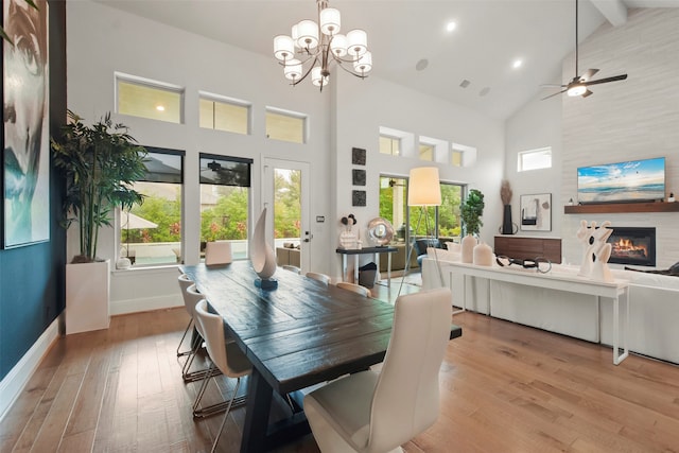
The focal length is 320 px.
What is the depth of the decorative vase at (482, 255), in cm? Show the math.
Edge pixels: (483, 242), (483, 266)
Real span ≈ 27.9 cm
Span in the image = 266 − 242 = 24 px
Distance = focal length × real span ÷ span in the image = 320 × 27.9 ÷ 24 = 372.0 cm
